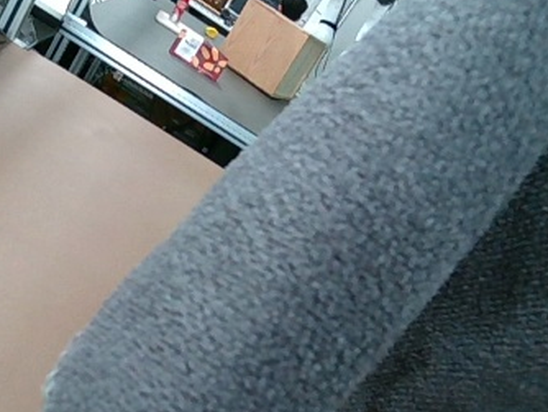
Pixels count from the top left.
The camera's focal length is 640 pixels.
I want to know how far point (0, 317) is from the camera.
Roughly 58.8 cm.
I need to know if the grey cloth located at (381, 256) is closer than 7 cm to the camera.
No.
The grey cloth located at (381, 256) is how far from point (0, 317)?
Roughly 57.3 cm.
Which one is closer to the lens, point (350, 311) or point (525, 261), in this image?
Point (350, 311).
